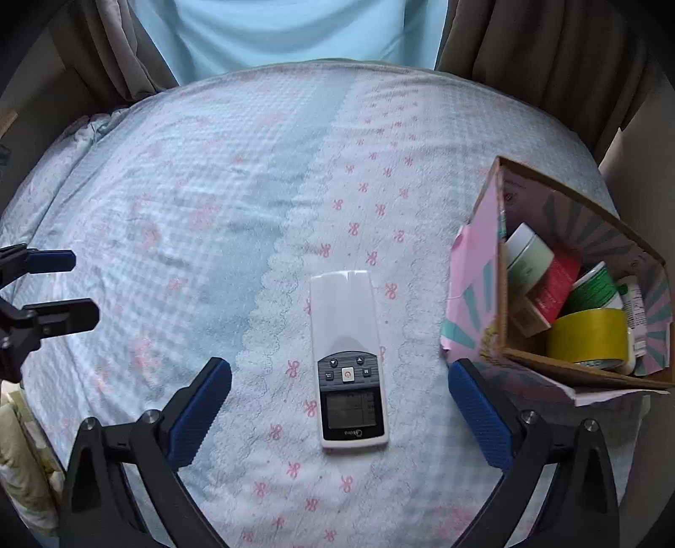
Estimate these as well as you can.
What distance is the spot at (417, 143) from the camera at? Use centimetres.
It's roughly 31.5cm from the lens.
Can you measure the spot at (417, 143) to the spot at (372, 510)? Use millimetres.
I get 431mm.
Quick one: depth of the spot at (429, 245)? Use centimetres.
I'd estimate 25.4cm.
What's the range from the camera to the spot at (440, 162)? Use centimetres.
Its depth is about 29.8cm.
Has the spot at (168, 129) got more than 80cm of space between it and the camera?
no
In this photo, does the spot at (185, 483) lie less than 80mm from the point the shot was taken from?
no
